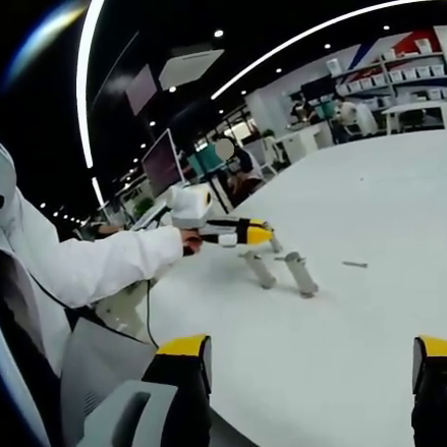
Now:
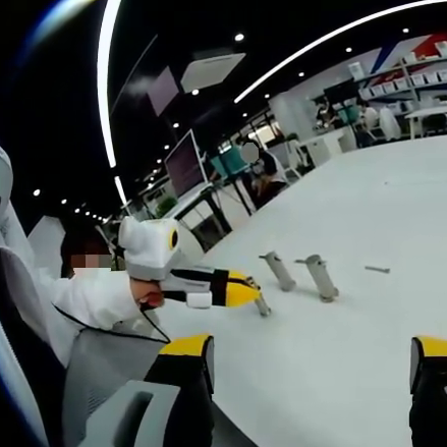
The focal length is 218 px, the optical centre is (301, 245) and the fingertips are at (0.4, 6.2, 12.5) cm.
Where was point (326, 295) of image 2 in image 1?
[306, 291]
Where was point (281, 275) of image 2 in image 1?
[261, 273]
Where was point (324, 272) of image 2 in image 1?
[303, 269]
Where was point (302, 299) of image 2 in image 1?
[283, 296]
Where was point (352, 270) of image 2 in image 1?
[330, 265]
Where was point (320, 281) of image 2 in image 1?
[299, 278]
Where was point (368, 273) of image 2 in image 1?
[345, 268]
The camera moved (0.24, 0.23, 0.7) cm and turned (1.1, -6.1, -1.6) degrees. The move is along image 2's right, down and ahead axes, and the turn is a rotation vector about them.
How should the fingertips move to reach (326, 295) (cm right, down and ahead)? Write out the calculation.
In image 1: (306, 291)
Lens distortion: small
Corrected for the turn = (306, 291) rotated by (-1.1, 6.1, 1.6) degrees = (328, 296)
Parallax in x = 328 − 326 = 2 px, too small to triangulate
Depth by eye ≈ 27.2 cm
Right of the camera ≈ 3.2 cm
Down from the camera ≈ 6.5 cm
Offset = (right, down, depth) − fingertips = (3.2, 6.5, 27.2) − (0.4, 6.2, 12.5) = (2.8, 0.3, 14.7) cm
Would closing now pinch that exact spot? no
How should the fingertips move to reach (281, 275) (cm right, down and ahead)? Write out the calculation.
In image 1: (261, 273)
Lens distortion: small
Corrected for the turn = (261, 273) rotated by (-1.1, 6.1, 1.6) degrees = (284, 276)
Parallax in x = 284 − 281 = 3 px, too small to triangulate
Depth by eye ≈ 31.7 cm
Right of the camera = (x − centre x) × depth ÷ focal length = (281 − 301) × 31.7 ÷ 218 = -2.9 cm
Down from the camera = (y − centre y) × depth ÷ focal length = (275 − 245) × 31.7 ÷ 218 = 4.4 cm
Offset = (right, down, depth) − fingertips = (-2.9, 4.4, 31.7) − (0.4, 6.2, 12.5) = (-3.3, -1.8, 19.2) cm
Would closing now pinch that exact spot? no
